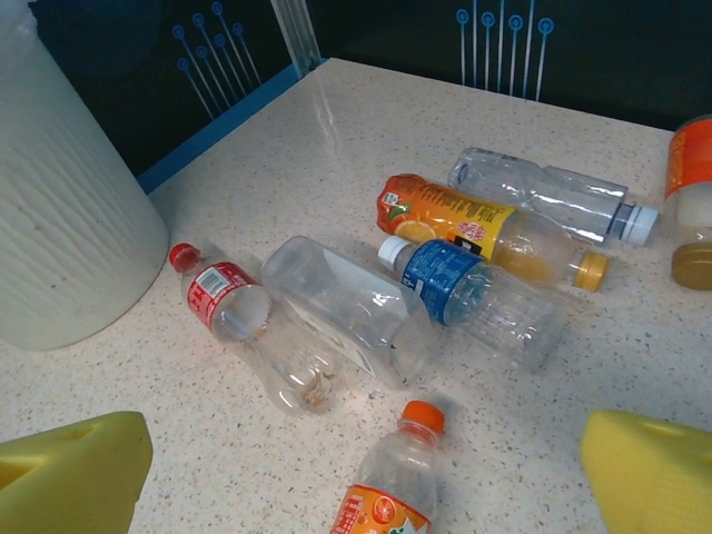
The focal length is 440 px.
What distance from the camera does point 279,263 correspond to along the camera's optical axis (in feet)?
1.160

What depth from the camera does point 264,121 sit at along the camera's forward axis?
66.4cm

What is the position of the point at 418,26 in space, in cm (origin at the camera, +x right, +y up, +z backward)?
(8.6, 34.3, -60.5)

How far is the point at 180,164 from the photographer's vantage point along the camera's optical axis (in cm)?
65.7

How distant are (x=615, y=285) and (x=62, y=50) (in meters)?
0.675

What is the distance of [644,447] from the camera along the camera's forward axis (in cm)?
7.4

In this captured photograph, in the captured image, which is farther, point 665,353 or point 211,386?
point 211,386

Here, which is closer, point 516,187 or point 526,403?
point 526,403

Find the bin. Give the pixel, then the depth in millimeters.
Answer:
[67, 223], 388 millimeters

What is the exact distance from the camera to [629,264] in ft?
1.234

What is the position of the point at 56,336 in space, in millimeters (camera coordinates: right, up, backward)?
(-311, -67, -444)

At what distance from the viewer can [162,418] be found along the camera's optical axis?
383 millimetres

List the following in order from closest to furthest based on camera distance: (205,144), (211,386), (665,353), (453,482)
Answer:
(453,482) → (665,353) → (211,386) → (205,144)

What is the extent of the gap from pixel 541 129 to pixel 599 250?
19.2 cm

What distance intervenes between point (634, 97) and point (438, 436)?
1.426 feet

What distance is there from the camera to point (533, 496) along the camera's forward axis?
11.26 inches

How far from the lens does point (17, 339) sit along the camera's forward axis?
0.440 metres

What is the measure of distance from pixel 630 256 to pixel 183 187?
541 mm
